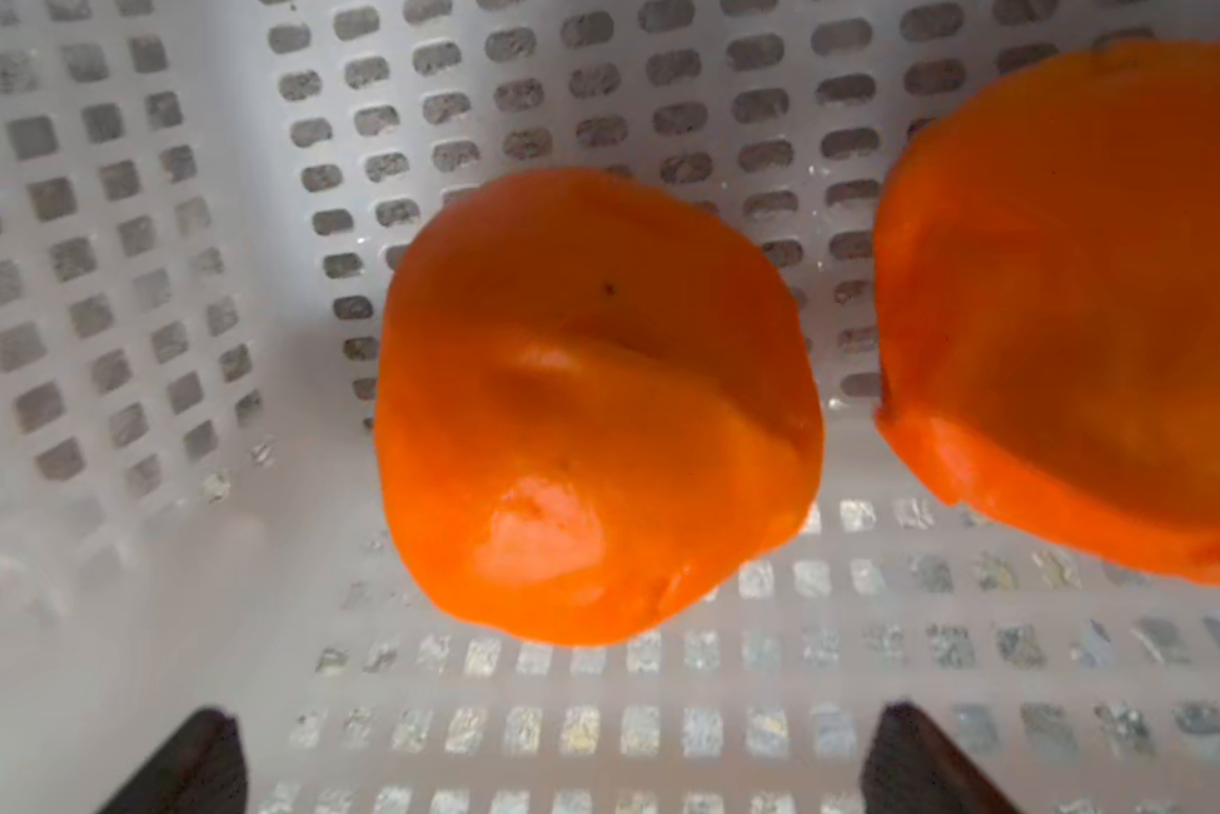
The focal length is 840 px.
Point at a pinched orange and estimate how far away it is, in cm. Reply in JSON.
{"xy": [594, 388], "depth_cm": 11.5}
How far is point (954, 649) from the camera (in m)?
0.15
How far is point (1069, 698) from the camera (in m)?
0.14
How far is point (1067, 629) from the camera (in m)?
0.14
